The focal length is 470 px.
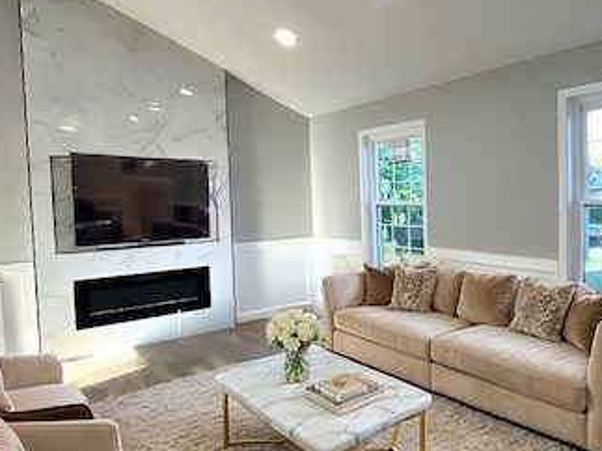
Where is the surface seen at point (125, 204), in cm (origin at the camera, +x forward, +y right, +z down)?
(494, -166, -21)

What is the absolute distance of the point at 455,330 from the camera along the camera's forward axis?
3324 mm

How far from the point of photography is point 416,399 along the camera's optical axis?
2.39 m

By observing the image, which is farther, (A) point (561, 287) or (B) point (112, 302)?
(B) point (112, 302)

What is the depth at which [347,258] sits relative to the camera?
221 inches

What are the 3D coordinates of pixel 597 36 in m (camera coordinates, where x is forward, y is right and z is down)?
(2.97, 2.05, -1.30)

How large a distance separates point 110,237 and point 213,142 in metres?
1.44

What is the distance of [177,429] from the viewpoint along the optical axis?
10.3 ft

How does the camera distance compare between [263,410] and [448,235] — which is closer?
[263,410]

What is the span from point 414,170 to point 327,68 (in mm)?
1349

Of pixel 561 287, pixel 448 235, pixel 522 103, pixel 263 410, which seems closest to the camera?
pixel 263 410

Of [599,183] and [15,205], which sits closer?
[599,183]

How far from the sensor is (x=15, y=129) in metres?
4.65

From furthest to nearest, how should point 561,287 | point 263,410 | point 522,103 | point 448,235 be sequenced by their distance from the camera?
point 448,235 → point 522,103 → point 561,287 → point 263,410

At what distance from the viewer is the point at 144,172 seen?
5006 mm

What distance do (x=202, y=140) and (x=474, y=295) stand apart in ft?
10.9

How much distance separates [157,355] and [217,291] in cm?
97

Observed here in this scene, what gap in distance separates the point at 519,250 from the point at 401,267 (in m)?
1.01

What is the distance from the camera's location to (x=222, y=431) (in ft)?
10.0

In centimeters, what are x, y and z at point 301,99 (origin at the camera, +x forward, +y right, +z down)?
(554, 5, -147)

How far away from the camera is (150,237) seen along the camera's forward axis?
200 inches

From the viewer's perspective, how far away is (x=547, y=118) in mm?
3367

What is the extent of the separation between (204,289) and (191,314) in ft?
0.94
